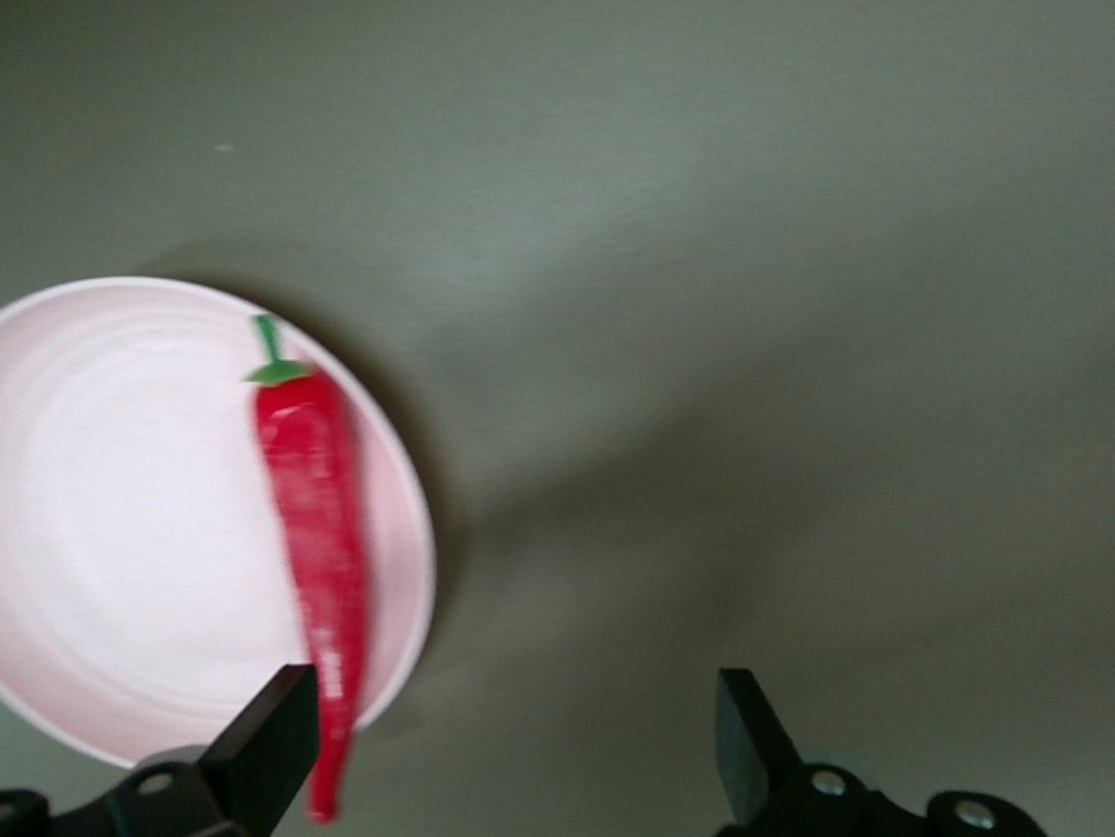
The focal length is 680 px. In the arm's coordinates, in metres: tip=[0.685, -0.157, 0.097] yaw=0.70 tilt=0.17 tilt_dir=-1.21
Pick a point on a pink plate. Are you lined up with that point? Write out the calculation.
Pink plate: pixel (148, 614)
Where the gripper would land: (551, 519)
Offset right in the picture ≈ -0.168 m
Offset up in the picture ≈ -0.041 m
Picture right, in the arm's axes = (cos(yaw), sin(yaw)) = (cos(0.70), sin(0.70)) = (0.765, 0.644)
Picture up, in the arm's axes = (-sin(yaw), cos(yaw)) = (-0.644, 0.765)
Move = offset right × picture right + offset up × picture up = -0.168 × (0.765, 0.644) + (-0.041) × (-0.644, 0.765) = (-0.102, -0.140) m
Goal = tip + move = (0.685, -0.157) + (-0.102, -0.140) = (0.583, -0.297) m
Distance to move = √((-0.102)² + (-0.140)²) = 0.173 m
Lined up (within 0.02 m)? 0.173 ≥ 0.02, so no
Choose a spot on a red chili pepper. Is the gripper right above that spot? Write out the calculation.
Red chili pepper: pixel (304, 431)
Where the gripper would land: (551, 519)
Offset right in the picture ≈ -0.082 m
Offset up in the picture ≈ 0.044 m
Picture right, in the arm's axes = (cos(yaw), sin(yaw)) = (cos(0.70), sin(0.70)) = (0.765, 0.644)
Picture up, in the arm's axes = (-sin(yaw), cos(yaw)) = (-0.644, 0.765)
Move = offset right × picture right + offset up × picture up = -0.082 × (0.765, 0.644) + 0.044 × (-0.644, 0.765) = (-0.091, -0.019) m
Goal = tip + move = (0.685, -0.157) + (-0.091, -0.019) = (0.594, -0.176) m
Distance to move = √((-0.091)² + (-0.019)²) = 0.093 m
Lined up (within 0.02 m)? 0.093 ≥ 0.02, so no
